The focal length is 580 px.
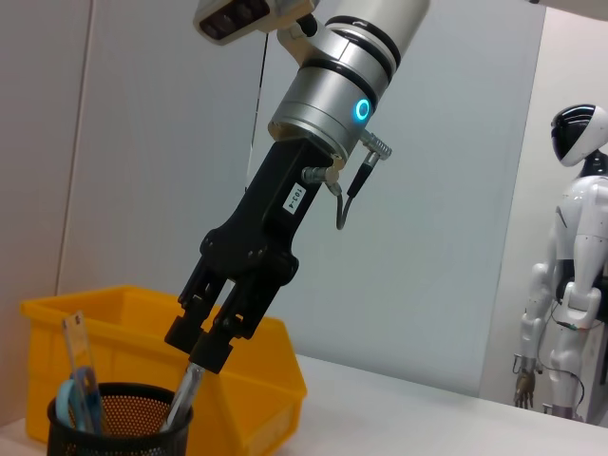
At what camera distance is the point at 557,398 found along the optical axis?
1.732m

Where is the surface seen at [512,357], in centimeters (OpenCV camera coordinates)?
(86.4, 51.2, 234.3)

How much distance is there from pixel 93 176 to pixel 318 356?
456 millimetres

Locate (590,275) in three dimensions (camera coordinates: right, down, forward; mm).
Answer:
(867, 132, 1729)

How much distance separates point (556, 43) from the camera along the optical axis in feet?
7.519

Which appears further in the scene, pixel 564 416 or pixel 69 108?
pixel 564 416

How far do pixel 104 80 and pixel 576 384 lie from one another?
1644 millimetres

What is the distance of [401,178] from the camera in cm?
84.2

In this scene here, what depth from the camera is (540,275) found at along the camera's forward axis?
216.5 cm

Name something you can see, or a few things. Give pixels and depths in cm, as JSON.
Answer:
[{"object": "pen", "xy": [182, 400], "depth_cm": 34.8}]

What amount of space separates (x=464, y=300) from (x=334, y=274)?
18.9 centimetres

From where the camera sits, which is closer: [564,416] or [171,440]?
[171,440]

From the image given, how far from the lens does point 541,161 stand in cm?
229.7

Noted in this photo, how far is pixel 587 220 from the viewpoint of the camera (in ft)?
5.770

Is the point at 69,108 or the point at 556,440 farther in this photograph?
the point at 556,440

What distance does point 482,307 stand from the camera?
80.7cm

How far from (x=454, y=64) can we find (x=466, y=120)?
81mm

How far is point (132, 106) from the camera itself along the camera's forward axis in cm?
61.8
